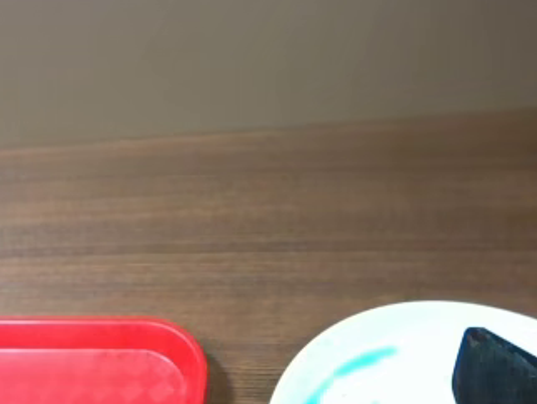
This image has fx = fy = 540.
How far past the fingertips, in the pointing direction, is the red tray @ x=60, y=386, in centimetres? ~16.4 centimetres.
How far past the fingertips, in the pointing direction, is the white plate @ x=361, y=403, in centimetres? ~12.9 centimetres.
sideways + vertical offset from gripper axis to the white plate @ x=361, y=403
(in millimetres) Right by 85 millimetres / down by 162 millimetres.
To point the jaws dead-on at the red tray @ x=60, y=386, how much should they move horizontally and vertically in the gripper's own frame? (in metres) Left by 0.082 metres / down by 0.190 metres.
